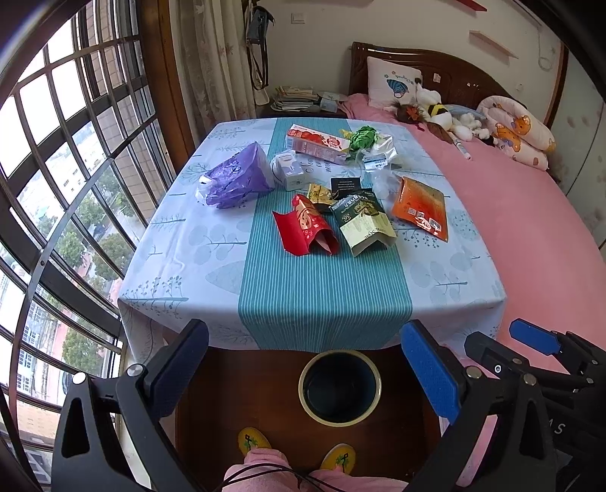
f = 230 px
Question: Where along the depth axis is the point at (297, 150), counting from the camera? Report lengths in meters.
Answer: About 0.482 meters from the camera.

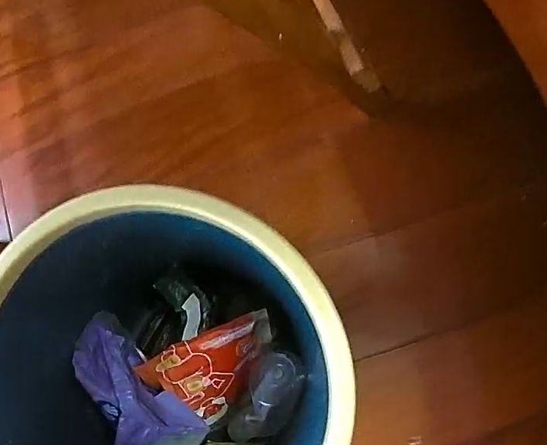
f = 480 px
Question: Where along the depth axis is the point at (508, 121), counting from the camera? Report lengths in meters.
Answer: About 0.545 meters from the camera.

